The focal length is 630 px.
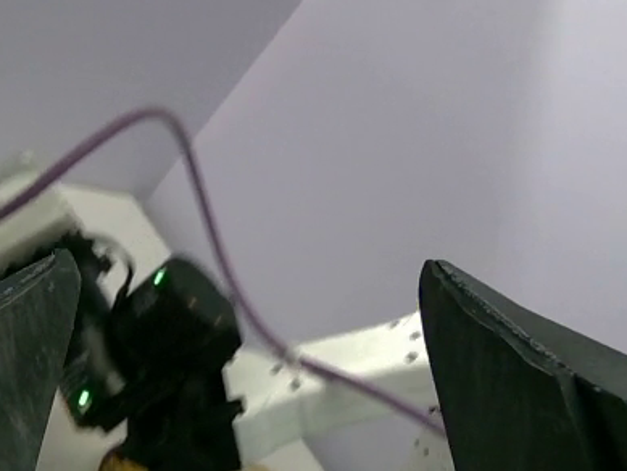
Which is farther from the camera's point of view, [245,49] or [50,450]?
[245,49]

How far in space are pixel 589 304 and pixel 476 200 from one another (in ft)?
0.67

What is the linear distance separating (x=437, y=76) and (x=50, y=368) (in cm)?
93.0

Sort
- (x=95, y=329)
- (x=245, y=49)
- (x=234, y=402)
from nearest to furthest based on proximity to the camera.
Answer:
(x=95, y=329) → (x=234, y=402) → (x=245, y=49)

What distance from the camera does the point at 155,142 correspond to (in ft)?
3.69

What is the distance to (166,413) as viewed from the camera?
1.332 ft

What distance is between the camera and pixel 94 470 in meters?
0.66

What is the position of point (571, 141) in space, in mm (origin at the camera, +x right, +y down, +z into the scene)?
(357, -132, 891)

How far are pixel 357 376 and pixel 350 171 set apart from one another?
2.040ft

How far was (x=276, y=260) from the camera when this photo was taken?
1086mm

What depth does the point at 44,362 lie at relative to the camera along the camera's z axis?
0.13m

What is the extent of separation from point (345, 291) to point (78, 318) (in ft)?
2.16

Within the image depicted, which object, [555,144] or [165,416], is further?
[555,144]

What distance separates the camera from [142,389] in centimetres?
38.8

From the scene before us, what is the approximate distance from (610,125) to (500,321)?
869 mm

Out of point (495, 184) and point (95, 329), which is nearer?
point (95, 329)

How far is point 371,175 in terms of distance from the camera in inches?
40.12

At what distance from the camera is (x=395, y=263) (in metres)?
0.99

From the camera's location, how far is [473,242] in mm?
938

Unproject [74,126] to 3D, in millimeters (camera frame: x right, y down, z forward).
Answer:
(-380, -173, 973)

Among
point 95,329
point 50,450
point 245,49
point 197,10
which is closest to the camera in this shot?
point 95,329

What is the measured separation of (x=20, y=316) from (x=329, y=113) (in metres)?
0.98

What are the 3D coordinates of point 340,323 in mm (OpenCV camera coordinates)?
(42, 139, 1023)
